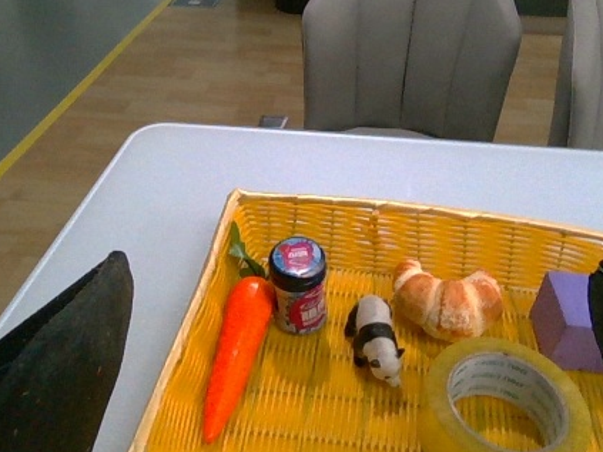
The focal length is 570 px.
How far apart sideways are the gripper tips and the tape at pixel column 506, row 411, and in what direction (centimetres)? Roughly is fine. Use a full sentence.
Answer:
The lateral offset of the tape at pixel column 506, row 411 from the gripper fingertips is 15 cm right.
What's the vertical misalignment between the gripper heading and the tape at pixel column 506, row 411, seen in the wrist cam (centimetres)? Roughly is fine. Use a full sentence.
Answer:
To line the gripper up with the tape at pixel column 506, row 411 in its own frame, it must move 33 cm down.
